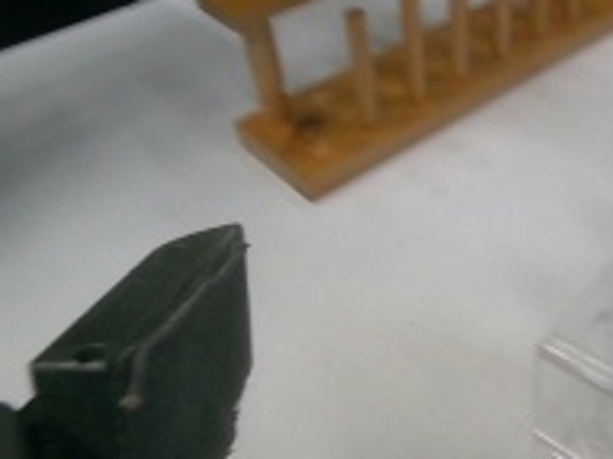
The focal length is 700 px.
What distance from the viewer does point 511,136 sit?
0.342 metres

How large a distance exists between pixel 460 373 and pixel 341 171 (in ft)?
0.404

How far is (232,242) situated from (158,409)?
0.085 ft

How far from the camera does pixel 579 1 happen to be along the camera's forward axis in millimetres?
380

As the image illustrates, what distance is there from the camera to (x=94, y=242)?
33.7 centimetres

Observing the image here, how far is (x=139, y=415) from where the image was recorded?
0.223 ft

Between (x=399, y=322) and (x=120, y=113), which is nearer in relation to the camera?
(x=399, y=322)

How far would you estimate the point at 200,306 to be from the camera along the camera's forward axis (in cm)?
8.0

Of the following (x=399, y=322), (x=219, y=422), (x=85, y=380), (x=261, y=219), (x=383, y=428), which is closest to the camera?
(x=85, y=380)

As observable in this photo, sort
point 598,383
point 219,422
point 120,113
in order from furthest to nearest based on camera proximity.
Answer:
point 120,113
point 598,383
point 219,422

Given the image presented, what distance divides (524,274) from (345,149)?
0.355ft

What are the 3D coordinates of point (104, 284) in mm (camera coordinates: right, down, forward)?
(-83, 23, 315)

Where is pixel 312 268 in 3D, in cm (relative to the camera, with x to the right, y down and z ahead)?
(0.4, 1.6, 29.8)

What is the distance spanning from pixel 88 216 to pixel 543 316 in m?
0.218

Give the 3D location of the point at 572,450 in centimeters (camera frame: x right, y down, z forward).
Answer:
(7.0, 5.8, 17.4)

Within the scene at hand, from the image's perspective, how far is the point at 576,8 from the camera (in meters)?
0.381

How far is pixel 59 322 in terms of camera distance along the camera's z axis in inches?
11.91

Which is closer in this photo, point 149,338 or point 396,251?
point 149,338

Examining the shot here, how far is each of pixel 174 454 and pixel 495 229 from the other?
0.240 m

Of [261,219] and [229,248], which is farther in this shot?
[261,219]

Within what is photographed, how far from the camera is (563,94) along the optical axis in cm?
36.1

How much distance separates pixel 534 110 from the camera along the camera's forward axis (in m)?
0.354

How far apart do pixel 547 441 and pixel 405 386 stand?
0.070 m
